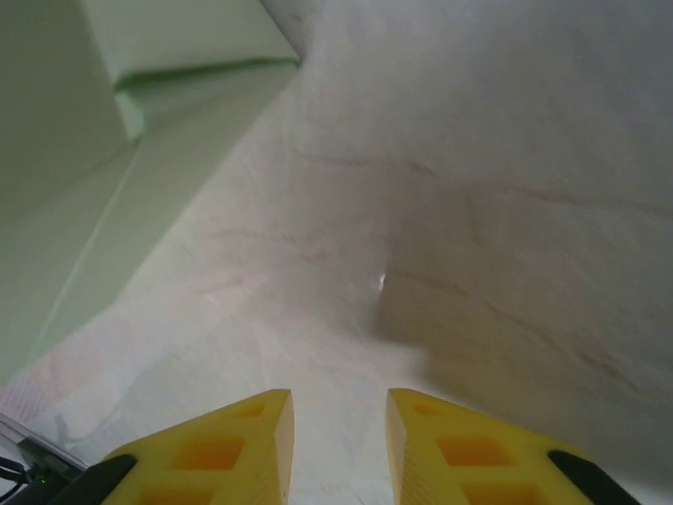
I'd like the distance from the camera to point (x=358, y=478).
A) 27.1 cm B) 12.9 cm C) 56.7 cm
B)
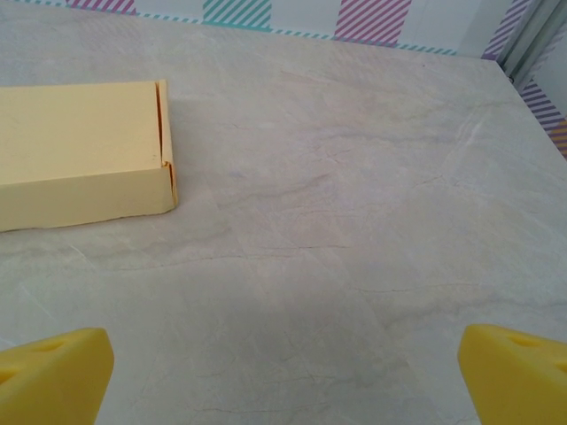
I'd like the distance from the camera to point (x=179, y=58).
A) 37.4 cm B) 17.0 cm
A)
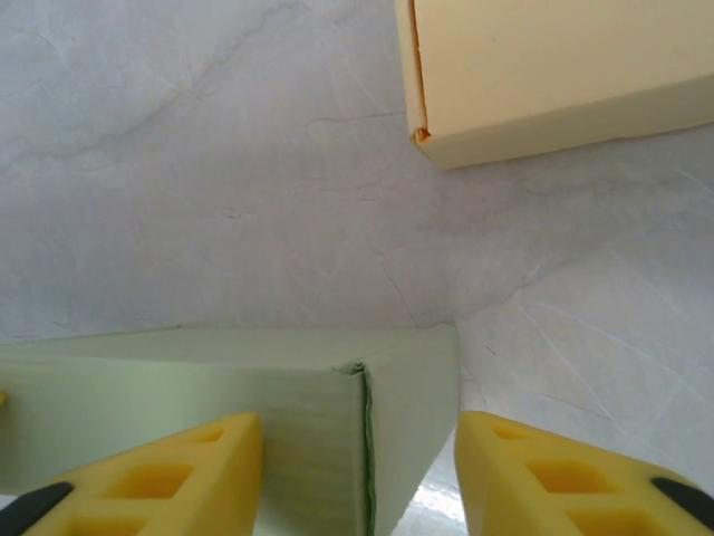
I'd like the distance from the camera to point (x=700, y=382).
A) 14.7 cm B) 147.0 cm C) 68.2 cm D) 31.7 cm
A)
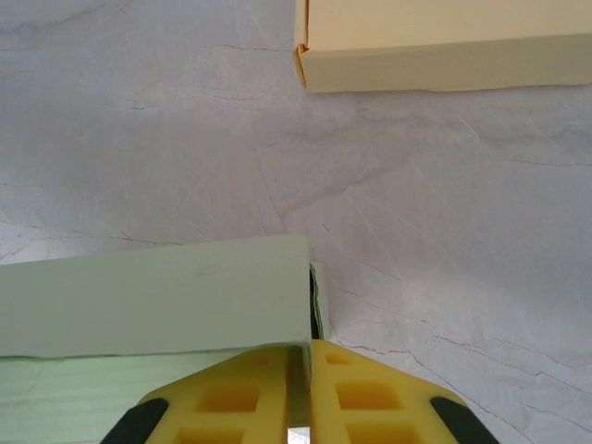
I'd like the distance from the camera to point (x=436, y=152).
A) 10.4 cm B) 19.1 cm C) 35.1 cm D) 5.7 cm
B)
